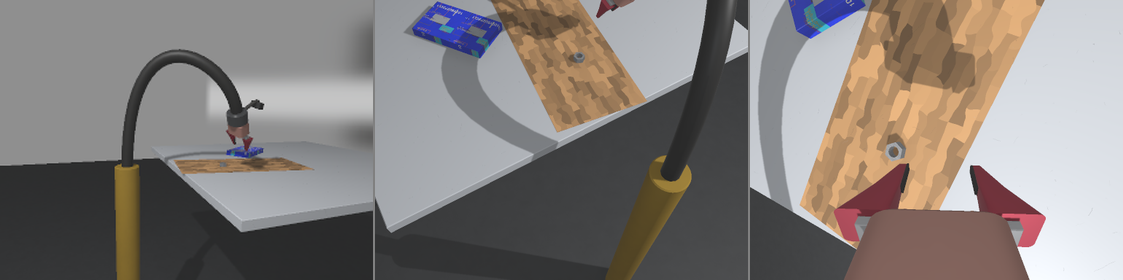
Prompt: By what amount is the surface at <783, 267> deeper than the surface at <852, 110> (inches)?
Response: 54.6

Prompt: Please tell me the depth of the surface at <832, 257> as seen from the camera. Report lengths in inches.
Response: 59.3

Prompt: i need the depth for the nut located at <891, 151>
Report lengths in inches.
Response: 10.4

Prompt: Checking: how far is the surface at <916, 154> from my camera right now (inches)?
Response: 10.3

Prompt: Estimate, in the real 3D scene, the distance from the surface at <852, 110> to the surface at <916, 154>. Report lengths in inches.
Response: 5.2

Prompt: distance from camera to the surface at <896, 68> (inches)?
Response: 10.4

Prompt: Report the depth value at the surface at <1122, 149>. Report lengths in inches.
Response: 7.7

